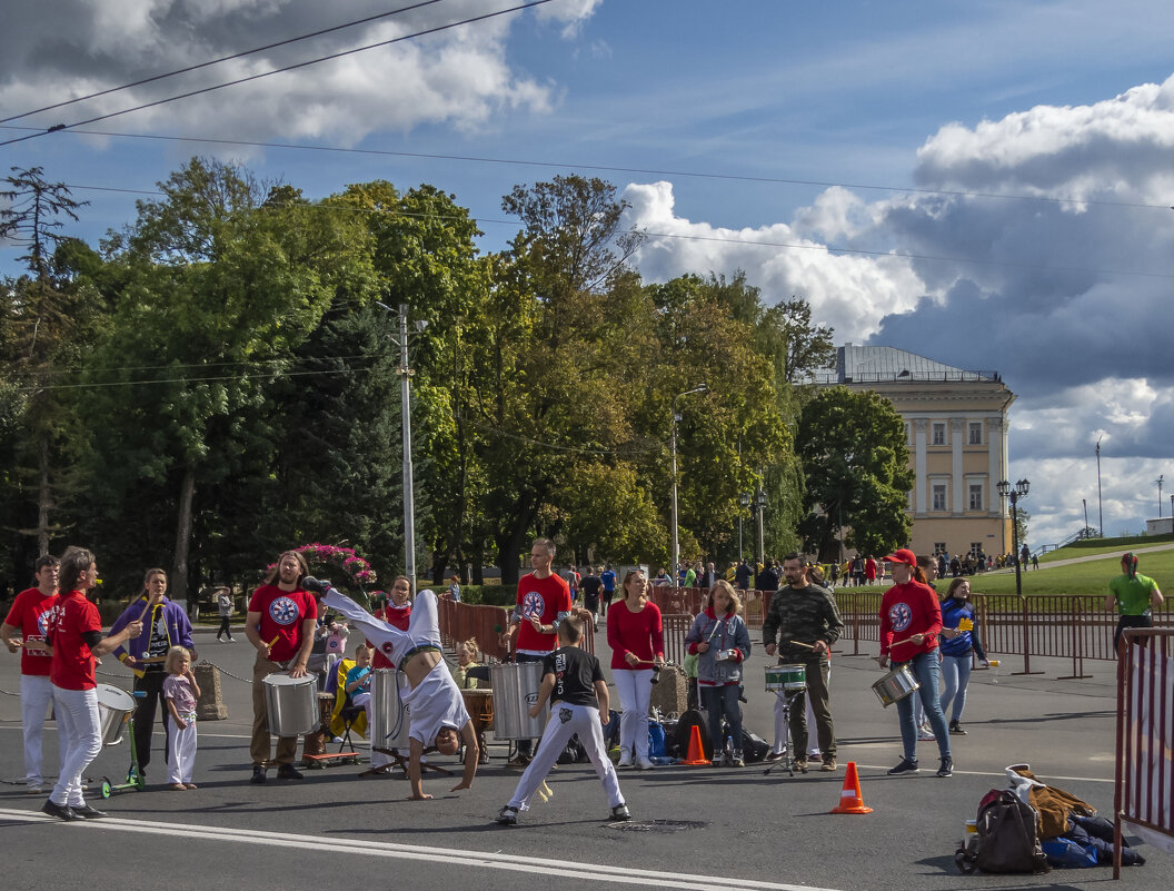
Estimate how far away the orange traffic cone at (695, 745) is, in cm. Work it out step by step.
Edge pixels: (695, 724), (695, 765)
Real span ~ 38.6 cm
Span in the image = 765 - 724 = 41 px
Focal length ~ 1420 px
Depth = focal length * real span / span in the image = 1420 * 38.6 / 41 = 1336.9 cm
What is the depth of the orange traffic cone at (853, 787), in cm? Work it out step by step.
Edge pixels: (851, 761), (851, 814)
Real span ~ 37.0 cm
Span in the image = 814 - 761 = 53 px
Depth = focal length * real span / span in the image = 1420 * 37.0 / 53 = 991.3 cm
